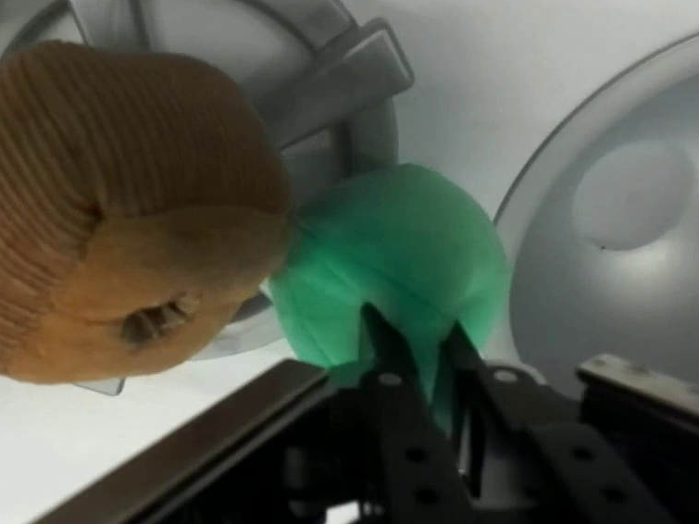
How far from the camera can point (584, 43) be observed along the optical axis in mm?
204

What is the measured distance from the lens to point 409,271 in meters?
0.154

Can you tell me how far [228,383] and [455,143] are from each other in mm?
115

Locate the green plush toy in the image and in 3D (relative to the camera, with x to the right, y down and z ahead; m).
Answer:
[416,236], at (0.015, -0.006, 0.159)

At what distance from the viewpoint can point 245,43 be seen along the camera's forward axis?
0.180 meters

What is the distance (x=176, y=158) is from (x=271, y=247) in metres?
0.030

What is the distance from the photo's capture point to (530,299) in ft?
0.781

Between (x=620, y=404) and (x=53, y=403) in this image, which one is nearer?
(x=620, y=404)

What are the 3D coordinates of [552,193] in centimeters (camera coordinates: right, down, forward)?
(6.3, -2.1, 21.9)

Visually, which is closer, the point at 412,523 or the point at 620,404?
the point at 412,523

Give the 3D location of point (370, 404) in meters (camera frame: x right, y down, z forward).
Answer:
(0.004, 0.025, 0.120)

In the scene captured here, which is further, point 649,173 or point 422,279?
point 649,173

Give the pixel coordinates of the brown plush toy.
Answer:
[101, 208]

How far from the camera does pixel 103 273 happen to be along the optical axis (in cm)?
12.1

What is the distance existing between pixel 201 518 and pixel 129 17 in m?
0.121

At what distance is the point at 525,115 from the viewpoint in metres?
0.211

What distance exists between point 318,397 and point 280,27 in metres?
0.104

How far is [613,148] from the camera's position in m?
0.225

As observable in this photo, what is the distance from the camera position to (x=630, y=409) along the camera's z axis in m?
0.120

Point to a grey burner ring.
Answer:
[342, 80]
